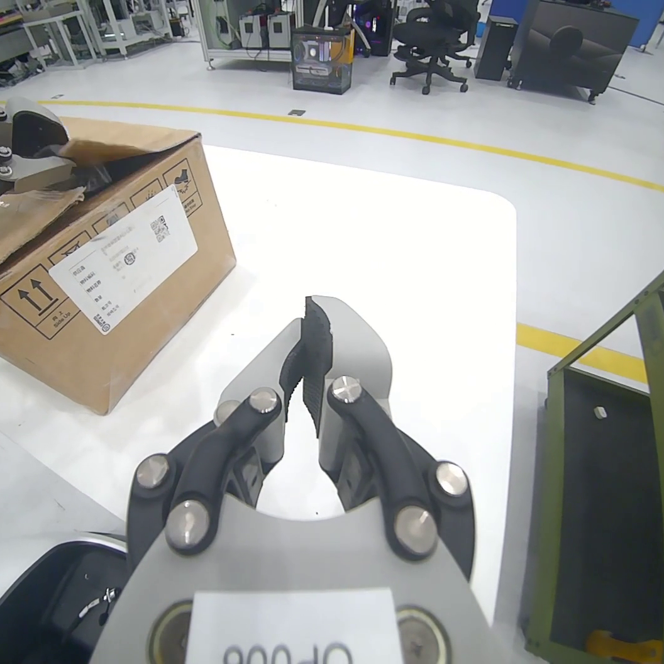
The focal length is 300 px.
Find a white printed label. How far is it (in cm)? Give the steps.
Pixel: (120, 266)
Opposite edges: (75, 303), (188, 222)
Apparent span = sqrt((188 - 75)**2 + (303 - 222)**2) = 139 px
Physical span ~ 12.7 cm
Distance = focal length * physical span / apparent span = 300 * 12.7 / 139 = 27.4 cm
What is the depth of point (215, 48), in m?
2.834
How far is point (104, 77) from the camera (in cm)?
303.1
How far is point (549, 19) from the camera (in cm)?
209.9
